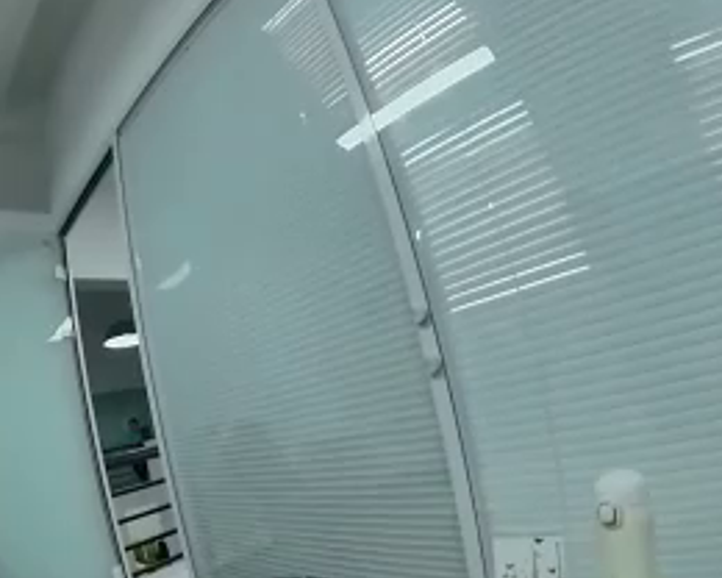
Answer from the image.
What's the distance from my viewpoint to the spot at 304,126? Its depth is about 912 millimeters.
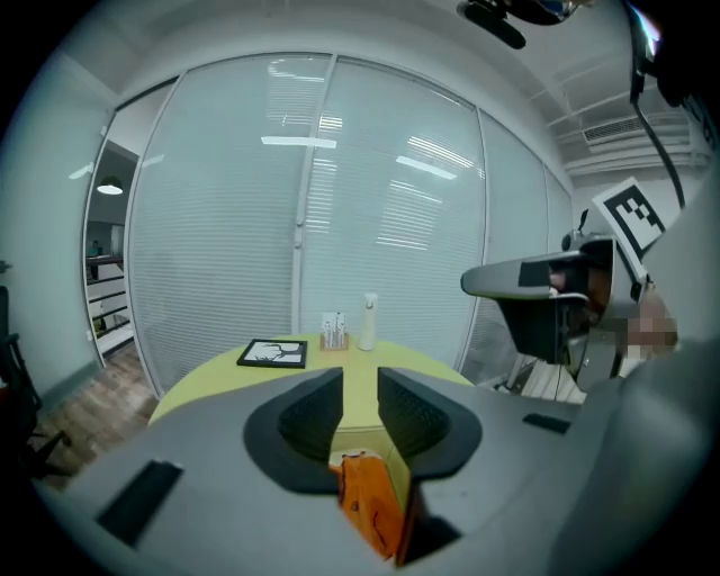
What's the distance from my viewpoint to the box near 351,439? Its depth is about 244 millimeters.
